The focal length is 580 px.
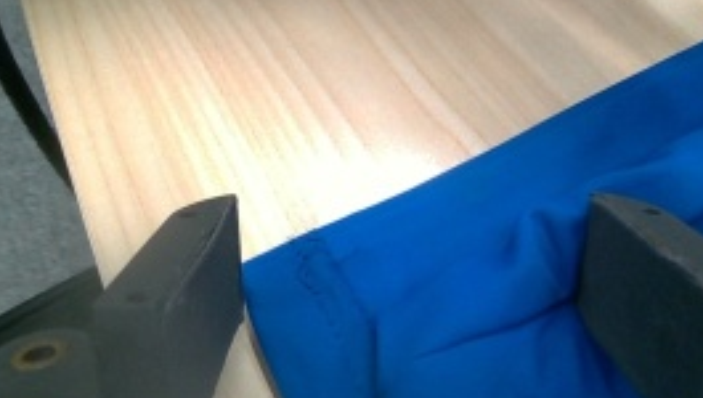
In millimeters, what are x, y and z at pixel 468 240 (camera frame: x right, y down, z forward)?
(20, 7, 97)

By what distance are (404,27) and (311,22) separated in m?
0.025

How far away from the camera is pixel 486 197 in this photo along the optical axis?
0.400ft

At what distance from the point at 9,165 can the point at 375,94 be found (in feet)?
3.503

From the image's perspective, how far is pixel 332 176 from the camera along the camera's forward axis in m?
0.130

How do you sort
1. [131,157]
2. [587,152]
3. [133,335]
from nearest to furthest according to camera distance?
[133,335]
[587,152]
[131,157]

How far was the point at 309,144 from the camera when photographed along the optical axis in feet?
0.443

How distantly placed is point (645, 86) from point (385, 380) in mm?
92

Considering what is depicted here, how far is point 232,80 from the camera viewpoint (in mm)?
148

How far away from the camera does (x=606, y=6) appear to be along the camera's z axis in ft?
0.482

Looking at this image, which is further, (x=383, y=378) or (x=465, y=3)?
(x=465, y=3)

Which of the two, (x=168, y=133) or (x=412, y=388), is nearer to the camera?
(x=412, y=388)

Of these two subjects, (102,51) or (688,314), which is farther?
(102,51)

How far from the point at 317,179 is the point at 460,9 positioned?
0.205ft

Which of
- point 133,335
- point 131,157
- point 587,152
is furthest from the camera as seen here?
point 131,157

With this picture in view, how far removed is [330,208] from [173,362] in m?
0.062

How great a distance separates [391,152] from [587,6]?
0.220 feet

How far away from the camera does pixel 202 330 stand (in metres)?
0.079

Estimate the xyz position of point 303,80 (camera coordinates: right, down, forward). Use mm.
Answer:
(-12, -30, 145)

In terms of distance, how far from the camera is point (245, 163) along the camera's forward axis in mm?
134

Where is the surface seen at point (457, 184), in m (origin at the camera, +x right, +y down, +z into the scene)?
(0.023, -0.003, 0.124)

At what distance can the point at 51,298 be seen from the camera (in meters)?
0.341

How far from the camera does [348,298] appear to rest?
9.4 centimetres
